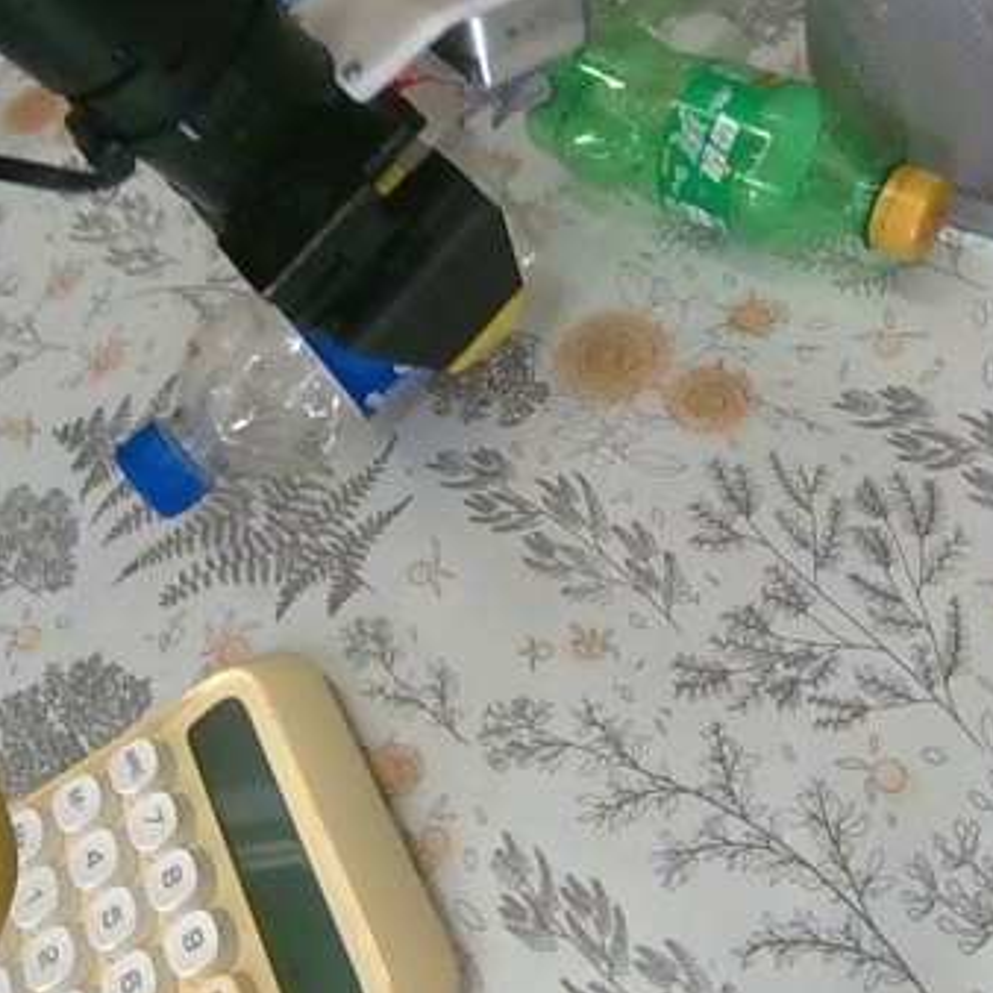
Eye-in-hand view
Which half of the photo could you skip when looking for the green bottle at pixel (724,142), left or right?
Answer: Left.
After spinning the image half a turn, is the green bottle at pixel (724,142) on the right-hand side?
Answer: No.
